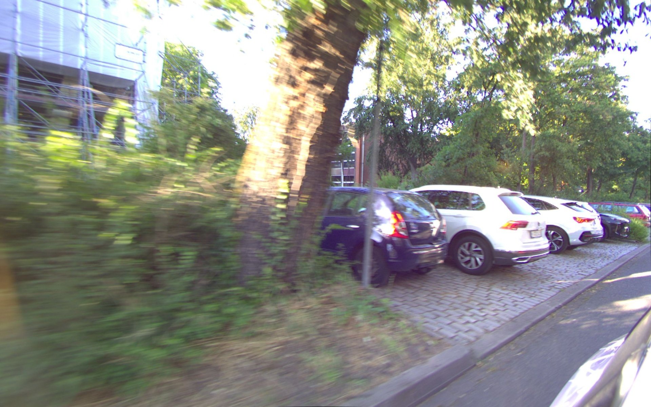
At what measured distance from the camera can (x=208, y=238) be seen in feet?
10.9

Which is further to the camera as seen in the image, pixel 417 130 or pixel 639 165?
pixel 639 165

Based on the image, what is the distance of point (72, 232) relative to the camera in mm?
2471

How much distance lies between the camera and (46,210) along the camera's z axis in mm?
2910

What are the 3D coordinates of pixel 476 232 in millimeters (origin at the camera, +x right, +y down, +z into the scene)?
(2951, 609, 6409)

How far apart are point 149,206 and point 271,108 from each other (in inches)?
54.5

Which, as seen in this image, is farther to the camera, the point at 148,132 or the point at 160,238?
the point at 148,132

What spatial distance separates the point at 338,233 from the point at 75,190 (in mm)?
3689

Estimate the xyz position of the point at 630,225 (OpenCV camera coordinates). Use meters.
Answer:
(12.67, 1.02, 13.77)

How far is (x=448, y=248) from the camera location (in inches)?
221

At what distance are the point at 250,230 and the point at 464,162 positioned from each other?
13.2 m

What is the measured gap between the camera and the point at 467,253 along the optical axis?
255 inches

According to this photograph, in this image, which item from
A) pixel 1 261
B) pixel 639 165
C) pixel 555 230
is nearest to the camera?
pixel 1 261

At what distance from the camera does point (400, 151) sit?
28.6 m

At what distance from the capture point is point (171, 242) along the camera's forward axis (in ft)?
10.1

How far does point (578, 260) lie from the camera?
8.17 meters

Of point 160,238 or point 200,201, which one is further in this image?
point 200,201

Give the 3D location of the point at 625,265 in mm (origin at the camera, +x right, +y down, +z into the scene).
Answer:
(7421, 1542, 8212)

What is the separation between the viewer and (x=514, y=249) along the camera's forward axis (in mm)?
5884

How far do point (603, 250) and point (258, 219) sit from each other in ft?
36.5

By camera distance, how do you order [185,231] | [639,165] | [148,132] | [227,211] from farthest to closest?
[639,165] → [148,132] → [185,231] → [227,211]

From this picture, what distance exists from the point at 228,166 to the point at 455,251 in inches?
196

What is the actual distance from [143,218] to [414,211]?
3978mm
